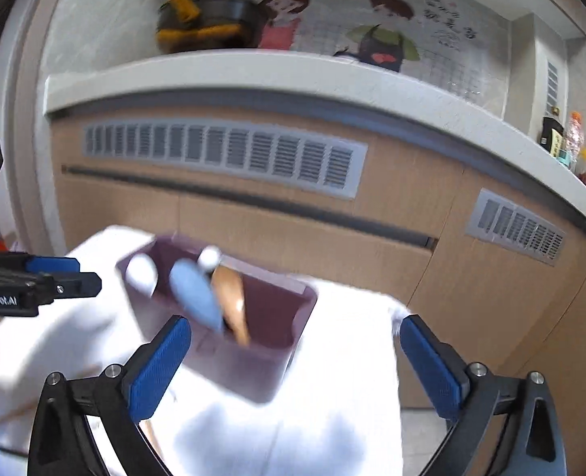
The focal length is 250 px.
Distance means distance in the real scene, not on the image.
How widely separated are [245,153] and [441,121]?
0.279 metres

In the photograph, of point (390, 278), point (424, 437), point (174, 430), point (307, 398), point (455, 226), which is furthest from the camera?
point (424, 437)

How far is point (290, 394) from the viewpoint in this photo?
0.225 metres

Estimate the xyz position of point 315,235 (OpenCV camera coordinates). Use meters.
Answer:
(0.036, -0.004, 0.388)

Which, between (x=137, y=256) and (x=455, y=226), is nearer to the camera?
(x=137, y=256)

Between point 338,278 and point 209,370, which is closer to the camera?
point 209,370

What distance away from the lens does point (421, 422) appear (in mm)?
603

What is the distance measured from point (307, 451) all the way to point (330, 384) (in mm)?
85

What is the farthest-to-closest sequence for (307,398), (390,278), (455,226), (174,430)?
(390,278) > (455,226) > (307,398) > (174,430)

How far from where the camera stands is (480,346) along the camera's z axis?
426mm

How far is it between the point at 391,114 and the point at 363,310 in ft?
0.943

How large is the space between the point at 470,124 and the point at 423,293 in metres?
0.294

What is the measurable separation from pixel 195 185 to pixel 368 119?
0.293 metres

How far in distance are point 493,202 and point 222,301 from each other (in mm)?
413

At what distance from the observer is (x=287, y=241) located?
40.1cm

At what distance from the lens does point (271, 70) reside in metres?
0.270

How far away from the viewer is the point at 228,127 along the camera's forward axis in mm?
337

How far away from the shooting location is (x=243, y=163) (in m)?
0.358

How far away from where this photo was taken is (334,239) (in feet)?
1.261

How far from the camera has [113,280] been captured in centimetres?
31.1

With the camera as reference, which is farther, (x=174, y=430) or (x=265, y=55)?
(x=265, y=55)

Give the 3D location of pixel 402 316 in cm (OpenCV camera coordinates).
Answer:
(19.4, 14.0, 39.8)

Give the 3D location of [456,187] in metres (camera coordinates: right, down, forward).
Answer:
(0.244, -0.078, 0.309)
